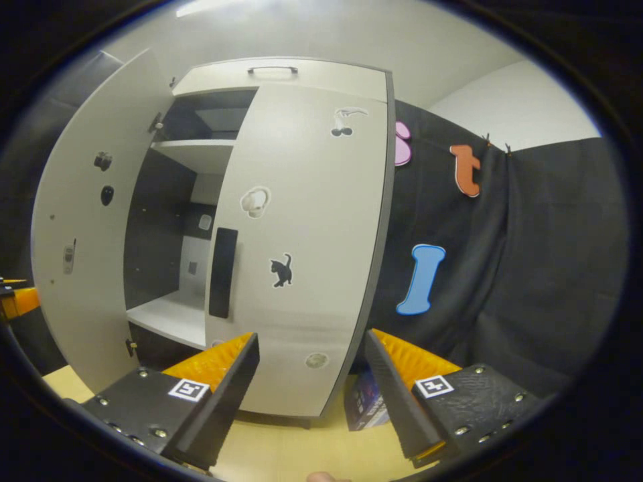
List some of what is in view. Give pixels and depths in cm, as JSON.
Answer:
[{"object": "small dark box", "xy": [364, 402], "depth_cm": 43.4}]

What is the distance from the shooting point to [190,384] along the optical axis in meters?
0.06

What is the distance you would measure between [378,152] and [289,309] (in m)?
0.33

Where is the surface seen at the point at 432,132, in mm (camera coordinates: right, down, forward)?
(477, -521, 719)

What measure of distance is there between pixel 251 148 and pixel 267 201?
0.11m

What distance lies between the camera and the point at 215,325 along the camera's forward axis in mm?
302

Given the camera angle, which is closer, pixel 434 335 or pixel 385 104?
pixel 385 104

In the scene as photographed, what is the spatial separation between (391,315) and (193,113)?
3.292 feet

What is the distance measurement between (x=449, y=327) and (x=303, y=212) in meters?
0.90

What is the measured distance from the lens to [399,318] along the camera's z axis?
75.0cm

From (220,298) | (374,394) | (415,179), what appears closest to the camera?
(220,298)

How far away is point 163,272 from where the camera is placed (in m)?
0.46

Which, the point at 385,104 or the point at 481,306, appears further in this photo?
the point at 481,306

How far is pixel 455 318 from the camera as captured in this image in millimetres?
764

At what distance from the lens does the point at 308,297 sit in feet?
1.04

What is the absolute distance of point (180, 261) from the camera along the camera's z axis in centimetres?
54.0

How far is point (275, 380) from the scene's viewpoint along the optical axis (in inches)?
12.45

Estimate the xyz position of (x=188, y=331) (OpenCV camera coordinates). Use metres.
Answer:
(-0.277, 0.216, 0.350)
